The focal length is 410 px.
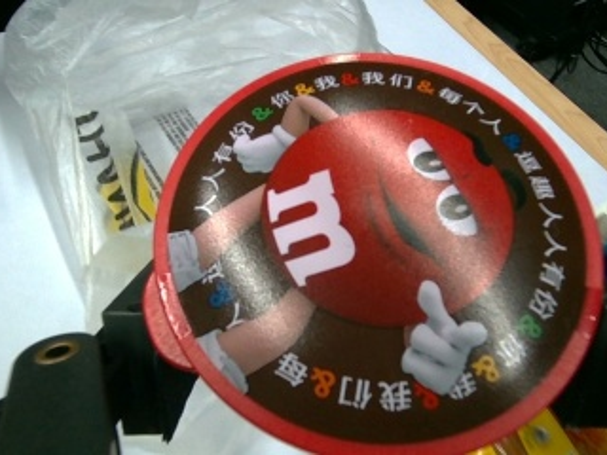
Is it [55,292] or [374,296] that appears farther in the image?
[55,292]

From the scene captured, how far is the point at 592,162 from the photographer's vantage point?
0.364m

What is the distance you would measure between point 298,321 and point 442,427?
2.5 cm

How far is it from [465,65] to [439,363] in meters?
0.437

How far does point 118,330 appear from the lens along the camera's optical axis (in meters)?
0.069

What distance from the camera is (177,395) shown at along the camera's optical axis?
75 mm

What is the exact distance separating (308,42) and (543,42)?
1.485m

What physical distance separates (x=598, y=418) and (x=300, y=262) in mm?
60

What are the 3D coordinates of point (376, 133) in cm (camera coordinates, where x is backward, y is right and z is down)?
(-7.4, 1.3, -1.7)

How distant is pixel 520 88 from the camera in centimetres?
42.4

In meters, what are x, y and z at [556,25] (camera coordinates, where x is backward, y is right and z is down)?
(-1.366, 0.865, -0.690)

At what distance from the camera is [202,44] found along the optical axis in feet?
1.044

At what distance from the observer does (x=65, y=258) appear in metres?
0.303

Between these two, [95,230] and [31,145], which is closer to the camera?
[95,230]

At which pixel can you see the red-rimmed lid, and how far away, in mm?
(380,249), 66 mm

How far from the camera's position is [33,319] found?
279 millimetres

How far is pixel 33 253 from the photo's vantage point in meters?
0.304
